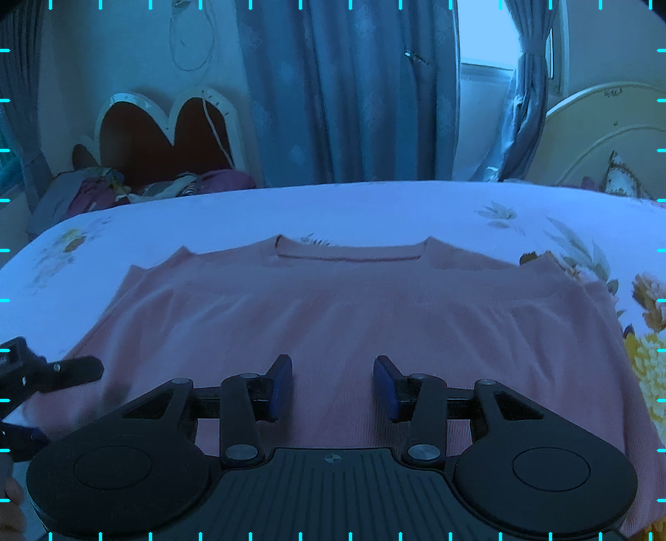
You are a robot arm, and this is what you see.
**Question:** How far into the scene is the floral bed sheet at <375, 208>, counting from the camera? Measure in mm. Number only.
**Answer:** 395

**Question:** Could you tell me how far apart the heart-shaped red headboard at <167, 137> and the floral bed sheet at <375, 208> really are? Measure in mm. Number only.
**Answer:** 1434

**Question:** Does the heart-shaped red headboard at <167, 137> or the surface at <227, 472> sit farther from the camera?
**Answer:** heart-shaped red headboard at <167, 137>

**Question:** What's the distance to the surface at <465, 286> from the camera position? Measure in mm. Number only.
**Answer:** 261

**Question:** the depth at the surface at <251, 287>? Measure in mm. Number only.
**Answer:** 292

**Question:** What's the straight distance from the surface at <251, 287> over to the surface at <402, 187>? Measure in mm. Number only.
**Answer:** 270

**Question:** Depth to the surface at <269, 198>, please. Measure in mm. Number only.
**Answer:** 465

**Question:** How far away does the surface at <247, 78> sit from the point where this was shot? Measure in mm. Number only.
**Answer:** 1042

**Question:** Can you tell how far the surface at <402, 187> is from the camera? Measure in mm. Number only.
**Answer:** 429

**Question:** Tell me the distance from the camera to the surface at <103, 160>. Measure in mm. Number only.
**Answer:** 1423

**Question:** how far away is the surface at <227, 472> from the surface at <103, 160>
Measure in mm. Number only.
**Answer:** 2117

